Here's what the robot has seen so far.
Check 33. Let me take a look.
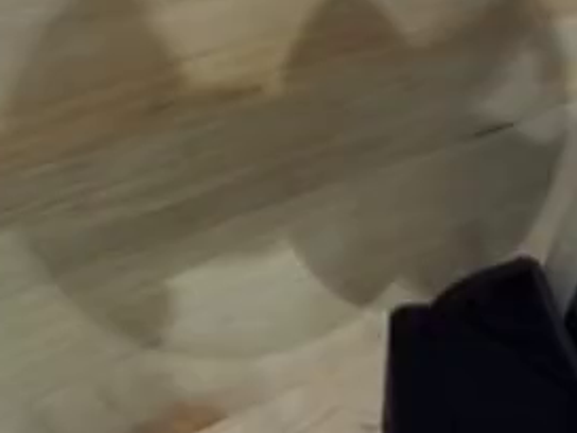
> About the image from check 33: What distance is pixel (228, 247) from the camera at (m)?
0.345 m
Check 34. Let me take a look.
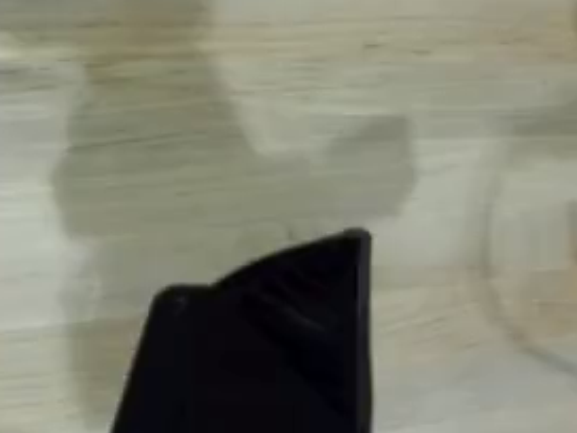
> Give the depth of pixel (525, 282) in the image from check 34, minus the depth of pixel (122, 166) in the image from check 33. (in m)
0.183 m
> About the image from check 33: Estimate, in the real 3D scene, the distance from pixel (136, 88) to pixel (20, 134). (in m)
0.046 m
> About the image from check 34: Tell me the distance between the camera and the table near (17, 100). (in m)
0.402 m
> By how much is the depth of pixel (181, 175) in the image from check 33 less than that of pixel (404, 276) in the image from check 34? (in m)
0.145 m
